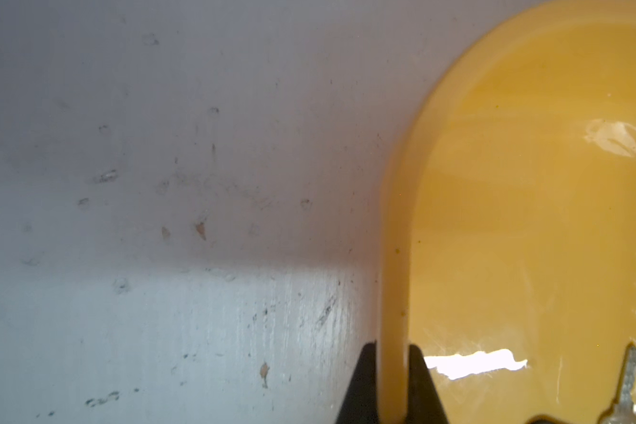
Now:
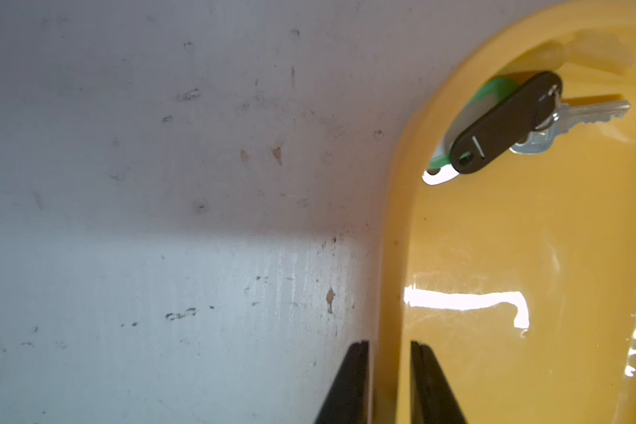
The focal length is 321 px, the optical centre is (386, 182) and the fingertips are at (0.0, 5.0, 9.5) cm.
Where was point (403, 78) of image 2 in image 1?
[328, 147]
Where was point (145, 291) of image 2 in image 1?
[63, 378]
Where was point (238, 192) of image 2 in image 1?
[161, 270]
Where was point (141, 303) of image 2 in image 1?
[58, 391]
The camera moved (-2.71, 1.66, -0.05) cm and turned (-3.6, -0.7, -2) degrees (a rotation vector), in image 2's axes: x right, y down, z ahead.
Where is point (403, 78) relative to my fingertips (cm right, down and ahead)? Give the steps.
In image 1: (328, 147)
Lens distortion: small
Without the rotation = (328, 147) rotated by (3.6, 0.7, 2) degrees = (333, 125)
Shift in x = 333 − 403 = -70 px
Pixels from centre = 333 − 386 = -53 px
Depth = (focal length × move right − pixels from centre × move ahead) / shift = (321 × (-2.71) − (-53) × (-0.05)) / (-70) = (-869.91 − 2.65) / (-70) = -872.56 / (-70) = 12.5 cm
Right of the camera ≈ 0.7 cm
Down from the camera ≈ -3.8 cm
Offset = (right, down, depth) − fingertips = (0.7, -3.8, 12.5) − (0.0, 5.0, 9.5) = (0.7, -8.8, 3.0) cm
Between the fingers? no
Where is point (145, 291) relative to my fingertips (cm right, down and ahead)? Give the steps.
In image 1: (63, 378)
Lens distortion: small
Without the rotation = (63, 378) rotated by (3.6, 0.7, 2) degrees = (76, 339)
Shift in x = 76 − 145 = -69 px
Pixels from centre = 76 − 386 = -310 px
Depth = (focal length × move right − pixels from centre × move ahead) / shift = (321 × (-2.71) − (-310) × (-0.05)) / (-69) = (-869.91 − 15.5) / (-69) = -885.41 / (-69) = 12.8 cm
Right of the camera ≈ -9.6 cm
Down from the camera ≈ 4.1 cm
Offset = (right, down, depth) − fingertips = (-9.6, 4.1, 12.8) − (0.0, 5.0, 9.5) = (-9.6, -0.9, 3.3) cm
Between the fingers? no
